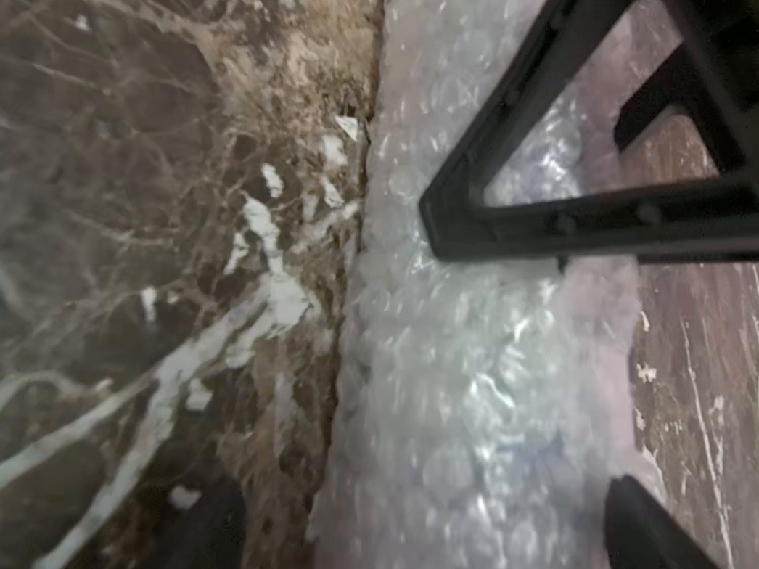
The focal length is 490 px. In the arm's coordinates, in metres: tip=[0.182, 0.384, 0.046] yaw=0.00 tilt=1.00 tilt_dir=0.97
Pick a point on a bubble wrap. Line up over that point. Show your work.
Bubble wrap: at (482, 439)
Spot straight below the gripper: (426, 503)
Gap right in the image ≈ 0.004 m
Gap up in the image ≈ 0.011 m
Image right, in the arm's axes = (cos(yaw), sin(yaw)) = (cos(0.00), sin(0.00)) = (1.000, 0.000)
Image up, in the arm's axes = (-sin(yaw), cos(yaw)) = (0.000, 1.000)
Move = gap right * image right + gap up * image up = 0.004 * (1.000, 0.000) + 0.011 * (0.000, 1.000) = (0.004, 0.011) m
Goal = tip + move = (0.182, 0.384) + (0.004, 0.011) = (0.186, 0.395) m
Length of the move = sqrt(0.004^2 + 0.011^2) = 0.012 m
Lined up before the move (within 0.02 m)? 0.012 < 0.02, so yes
